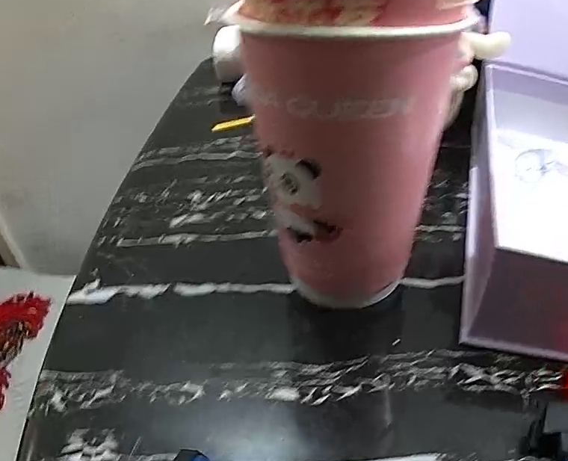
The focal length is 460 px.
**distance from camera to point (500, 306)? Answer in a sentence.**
Point (500, 306) lies at roughly 17.2 centimeters from the camera.

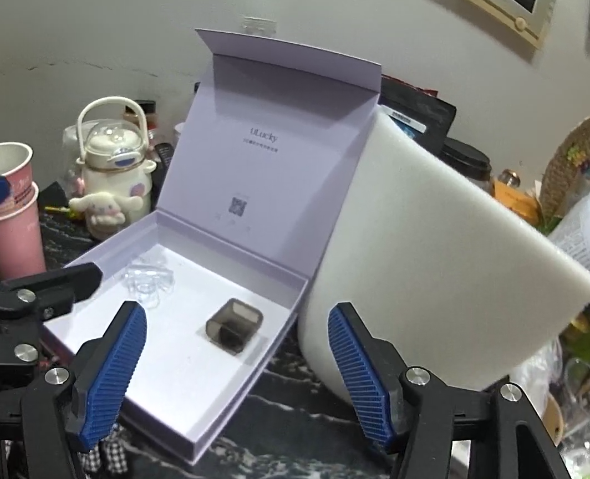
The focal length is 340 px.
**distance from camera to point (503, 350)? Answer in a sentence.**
Point (503, 350) lies at roughly 21.1 centimeters from the camera.

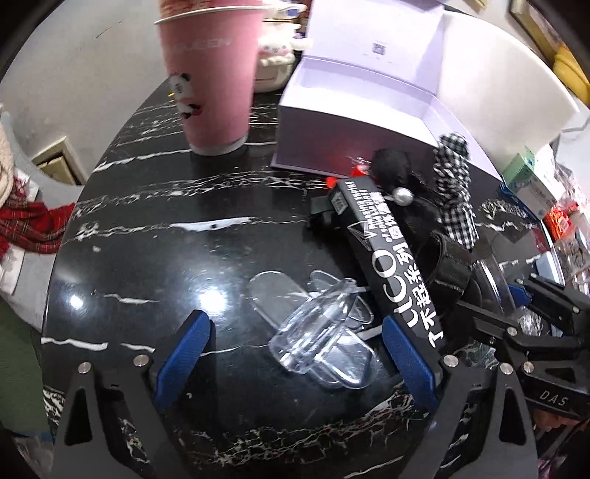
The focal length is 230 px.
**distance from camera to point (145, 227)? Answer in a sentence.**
Point (145, 227) lies at roughly 14.1 centimeters from the camera.

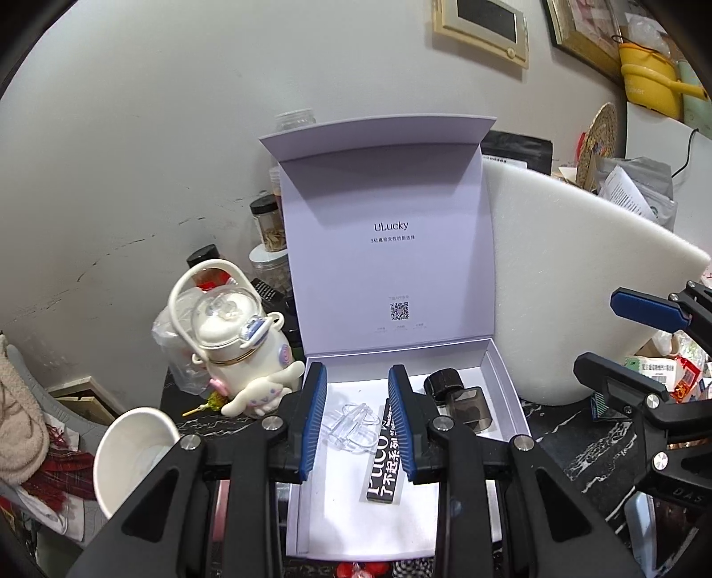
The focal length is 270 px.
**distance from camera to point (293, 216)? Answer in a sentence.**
Point (293, 216) lies at roughly 27.5 centimeters from the camera.

